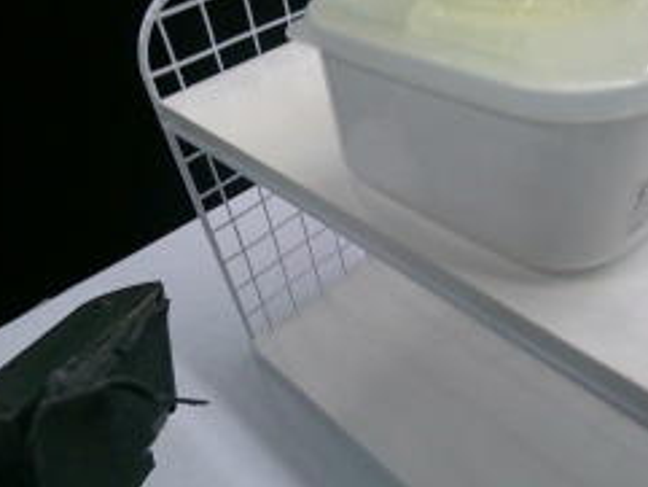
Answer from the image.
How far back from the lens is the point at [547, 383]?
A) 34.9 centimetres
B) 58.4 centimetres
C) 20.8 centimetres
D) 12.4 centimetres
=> A
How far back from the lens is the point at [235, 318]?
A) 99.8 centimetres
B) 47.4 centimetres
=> B
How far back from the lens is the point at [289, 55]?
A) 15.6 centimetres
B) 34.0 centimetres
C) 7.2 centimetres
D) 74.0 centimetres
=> B
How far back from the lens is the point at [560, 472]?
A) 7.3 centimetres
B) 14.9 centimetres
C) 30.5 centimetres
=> C
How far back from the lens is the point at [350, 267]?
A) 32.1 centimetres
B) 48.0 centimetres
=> B
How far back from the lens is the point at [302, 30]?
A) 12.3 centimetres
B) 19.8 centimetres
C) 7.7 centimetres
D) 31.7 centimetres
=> B
